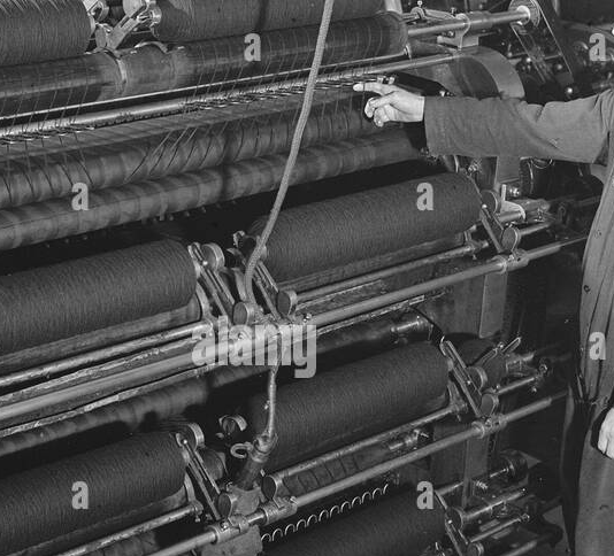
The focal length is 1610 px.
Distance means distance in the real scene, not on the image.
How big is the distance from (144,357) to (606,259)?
1.24 m

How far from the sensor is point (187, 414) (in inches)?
162

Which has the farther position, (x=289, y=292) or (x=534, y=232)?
(x=534, y=232)

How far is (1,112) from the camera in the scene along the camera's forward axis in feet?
11.2

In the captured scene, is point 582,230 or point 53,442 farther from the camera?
point 582,230

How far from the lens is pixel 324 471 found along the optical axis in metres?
4.20

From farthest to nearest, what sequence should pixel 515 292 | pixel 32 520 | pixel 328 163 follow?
pixel 515 292 → pixel 328 163 → pixel 32 520

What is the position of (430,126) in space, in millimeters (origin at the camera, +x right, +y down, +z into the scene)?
(316, -386, 4180)

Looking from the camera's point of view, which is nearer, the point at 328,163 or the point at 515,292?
the point at 328,163

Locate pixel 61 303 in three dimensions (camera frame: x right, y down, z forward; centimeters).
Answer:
(-52, 5, 336)

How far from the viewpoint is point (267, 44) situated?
3.92 meters

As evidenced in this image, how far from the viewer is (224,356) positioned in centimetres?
365

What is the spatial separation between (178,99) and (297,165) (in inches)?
13.8

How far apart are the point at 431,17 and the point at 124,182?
126 centimetres

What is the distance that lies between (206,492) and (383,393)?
0.61 meters

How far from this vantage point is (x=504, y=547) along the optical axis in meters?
4.80

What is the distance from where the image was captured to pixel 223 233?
162 inches

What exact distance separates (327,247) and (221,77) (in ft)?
1.57

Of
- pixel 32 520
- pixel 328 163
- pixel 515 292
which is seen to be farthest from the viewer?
pixel 515 292

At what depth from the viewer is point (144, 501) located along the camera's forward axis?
3645 millimetres

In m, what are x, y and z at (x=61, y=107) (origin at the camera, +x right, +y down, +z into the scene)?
(-0.54, -0.37, 3.55)

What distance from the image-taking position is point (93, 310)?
11.2 feet

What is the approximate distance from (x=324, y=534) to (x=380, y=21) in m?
1.35
